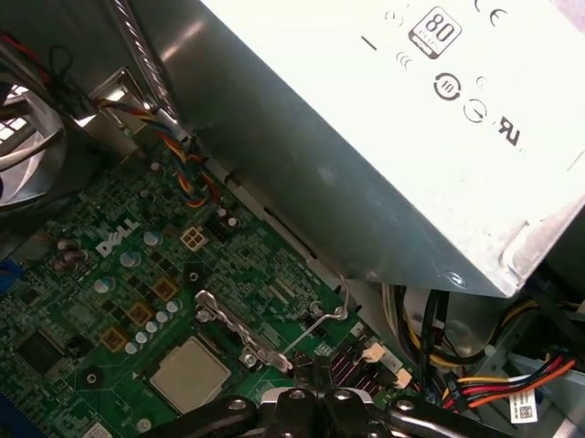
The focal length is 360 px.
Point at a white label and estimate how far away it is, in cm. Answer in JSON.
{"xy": [523, 403], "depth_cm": 18.2}
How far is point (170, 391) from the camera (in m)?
0.193
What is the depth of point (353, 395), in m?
0.106
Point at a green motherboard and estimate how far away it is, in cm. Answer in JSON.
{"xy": [108, 355], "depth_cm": 19.7}
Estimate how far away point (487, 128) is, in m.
0.081
